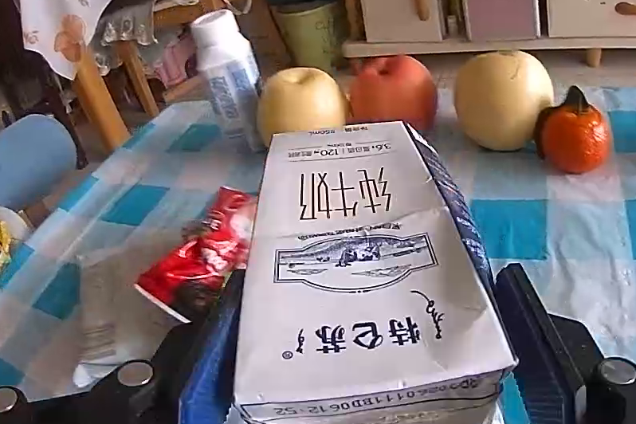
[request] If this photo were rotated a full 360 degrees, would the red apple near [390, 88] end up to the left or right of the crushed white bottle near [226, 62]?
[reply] right
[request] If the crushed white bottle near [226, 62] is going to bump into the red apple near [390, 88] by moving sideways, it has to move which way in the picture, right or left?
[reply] right
